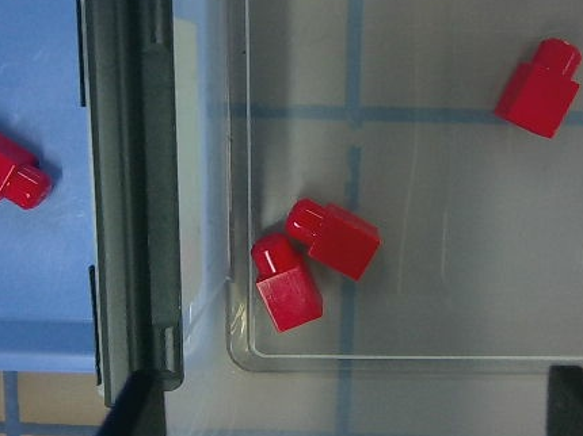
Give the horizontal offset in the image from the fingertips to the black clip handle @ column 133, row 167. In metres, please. left 0.080 metres
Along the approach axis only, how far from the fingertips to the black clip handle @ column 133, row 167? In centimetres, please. 9.4 centimetres
